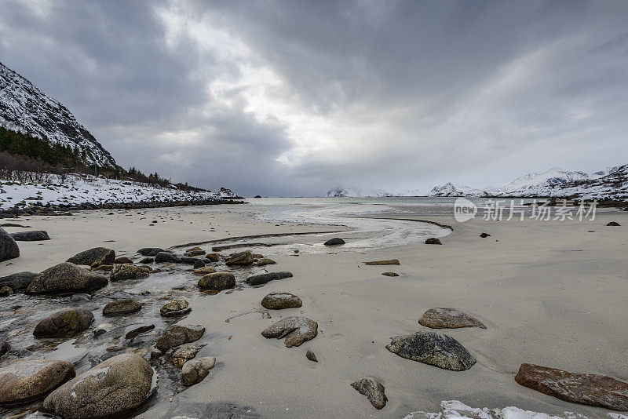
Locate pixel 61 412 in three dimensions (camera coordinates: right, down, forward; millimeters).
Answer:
(-1879, 1511, 1832)

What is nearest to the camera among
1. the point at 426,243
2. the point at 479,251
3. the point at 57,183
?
the point at 479,251

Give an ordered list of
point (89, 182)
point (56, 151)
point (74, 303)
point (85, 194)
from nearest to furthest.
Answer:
1. point (74, 303)
2. point (85, 194)
3. point (89, 182)
4. point (56, 151)

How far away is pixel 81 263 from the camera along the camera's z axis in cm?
625

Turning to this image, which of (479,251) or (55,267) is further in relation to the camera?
(479,251)

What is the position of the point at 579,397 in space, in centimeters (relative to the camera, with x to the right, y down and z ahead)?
(202, 143, 187)

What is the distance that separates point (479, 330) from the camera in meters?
3.03

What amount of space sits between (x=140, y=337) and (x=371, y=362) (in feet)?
9.40

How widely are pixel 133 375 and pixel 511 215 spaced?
28.3 meters

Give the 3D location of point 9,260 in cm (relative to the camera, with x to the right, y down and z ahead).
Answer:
(-752, 127, 607)

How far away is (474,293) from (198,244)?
9486mm

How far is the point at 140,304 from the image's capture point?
13.5 feet

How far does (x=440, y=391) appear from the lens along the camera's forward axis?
2070mm

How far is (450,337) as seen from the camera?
2842mm

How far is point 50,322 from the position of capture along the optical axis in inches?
125

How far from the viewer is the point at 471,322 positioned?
3.20 metres

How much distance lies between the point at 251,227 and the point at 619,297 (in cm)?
1452

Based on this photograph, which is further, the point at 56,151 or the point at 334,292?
the point at 56,151

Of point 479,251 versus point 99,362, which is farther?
point 479,251

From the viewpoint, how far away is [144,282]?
5.37 meters

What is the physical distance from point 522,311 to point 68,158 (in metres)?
95.8

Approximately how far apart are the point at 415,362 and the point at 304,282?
9.73 feet

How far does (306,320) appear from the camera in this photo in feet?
10.7
